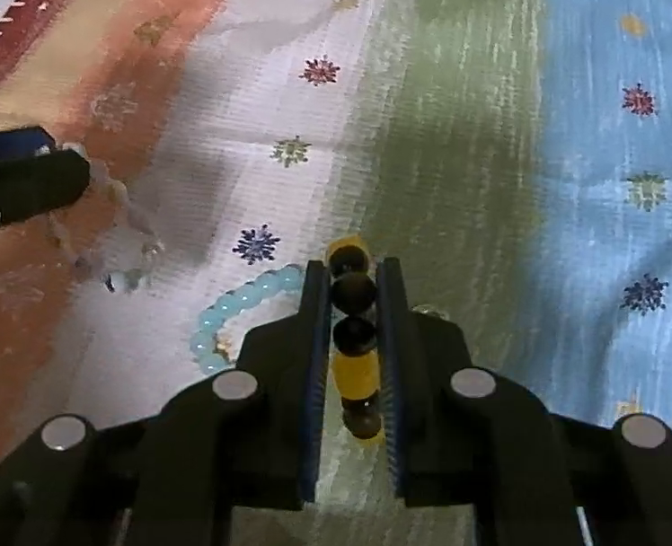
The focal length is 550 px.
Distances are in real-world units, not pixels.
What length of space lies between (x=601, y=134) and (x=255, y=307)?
20.1 cm

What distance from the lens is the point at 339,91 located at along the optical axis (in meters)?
0.310

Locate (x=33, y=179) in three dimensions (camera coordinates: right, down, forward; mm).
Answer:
(-86, -22, 138)

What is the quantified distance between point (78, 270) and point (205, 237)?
0.078 m

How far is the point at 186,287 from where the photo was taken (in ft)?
0.901

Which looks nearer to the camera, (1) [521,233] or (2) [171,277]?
(1) [521,233]

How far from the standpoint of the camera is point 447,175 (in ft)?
0.903

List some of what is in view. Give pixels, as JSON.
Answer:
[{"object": "light blue bracelet", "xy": [248, 295]}, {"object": "pale bracelet", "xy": [127, 274]}]

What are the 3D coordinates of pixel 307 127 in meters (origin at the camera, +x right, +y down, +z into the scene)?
(-0.016, -0.081, 0.303)

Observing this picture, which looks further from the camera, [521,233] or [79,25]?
[79,25]

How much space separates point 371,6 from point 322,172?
0.132m

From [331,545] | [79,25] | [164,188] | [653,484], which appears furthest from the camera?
[79,25]

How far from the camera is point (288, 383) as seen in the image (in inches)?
3.51

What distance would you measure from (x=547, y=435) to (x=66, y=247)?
290 millimetres

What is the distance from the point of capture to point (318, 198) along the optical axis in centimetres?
28.3

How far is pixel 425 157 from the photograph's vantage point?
282mm

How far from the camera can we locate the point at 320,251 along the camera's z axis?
271 millimetres

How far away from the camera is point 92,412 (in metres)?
0.252
